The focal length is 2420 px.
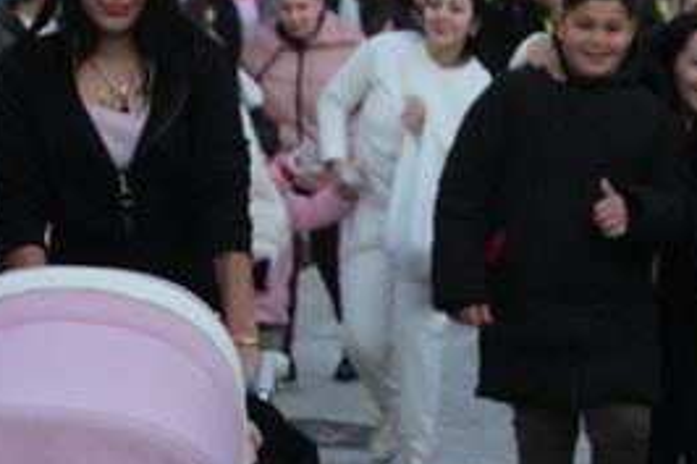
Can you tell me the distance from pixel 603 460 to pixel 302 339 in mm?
5531

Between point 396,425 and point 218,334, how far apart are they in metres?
4.88

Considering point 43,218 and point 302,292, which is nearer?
point 43,218

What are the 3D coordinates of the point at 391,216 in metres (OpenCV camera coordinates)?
(0.14, -0.05, 8.06)

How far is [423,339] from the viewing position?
322 inches

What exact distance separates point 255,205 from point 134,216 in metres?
3.16

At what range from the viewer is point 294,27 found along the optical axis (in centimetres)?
992

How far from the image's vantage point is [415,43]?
327 inches

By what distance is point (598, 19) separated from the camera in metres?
6.17

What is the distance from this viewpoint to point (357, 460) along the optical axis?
29.0ft

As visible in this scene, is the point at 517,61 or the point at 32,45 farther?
the point at 517,61

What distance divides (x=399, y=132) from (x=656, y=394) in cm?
226

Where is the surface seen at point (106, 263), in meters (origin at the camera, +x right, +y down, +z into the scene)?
(-0.46, 0.06, 4.66)

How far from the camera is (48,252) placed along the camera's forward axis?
4768 mm

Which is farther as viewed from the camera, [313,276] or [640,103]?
[313,276]

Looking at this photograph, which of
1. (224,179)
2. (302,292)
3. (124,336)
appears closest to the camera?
(124,336)

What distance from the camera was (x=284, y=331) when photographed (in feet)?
30.5

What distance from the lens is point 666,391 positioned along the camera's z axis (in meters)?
6.45

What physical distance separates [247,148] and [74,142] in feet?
1.18

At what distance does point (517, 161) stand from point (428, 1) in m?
2.21

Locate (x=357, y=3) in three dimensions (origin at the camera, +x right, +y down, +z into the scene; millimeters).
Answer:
(121, -2992, 31730)

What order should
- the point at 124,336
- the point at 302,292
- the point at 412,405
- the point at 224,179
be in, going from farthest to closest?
the point at 302,292
the point at 412,405
the point at 224,179
the point at 124,336

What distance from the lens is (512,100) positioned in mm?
6298
